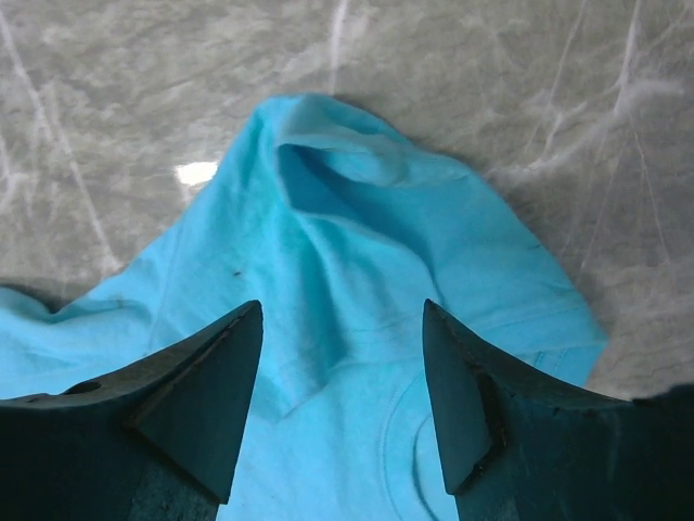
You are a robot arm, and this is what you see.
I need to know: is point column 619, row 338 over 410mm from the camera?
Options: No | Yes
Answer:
No
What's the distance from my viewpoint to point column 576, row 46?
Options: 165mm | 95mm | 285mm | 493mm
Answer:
165mm
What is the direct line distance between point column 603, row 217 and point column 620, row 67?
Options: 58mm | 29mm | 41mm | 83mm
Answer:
58mm
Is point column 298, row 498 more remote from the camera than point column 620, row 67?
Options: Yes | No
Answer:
Yes
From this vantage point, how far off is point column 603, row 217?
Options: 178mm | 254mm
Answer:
178mm
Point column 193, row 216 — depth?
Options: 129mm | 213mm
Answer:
213mm
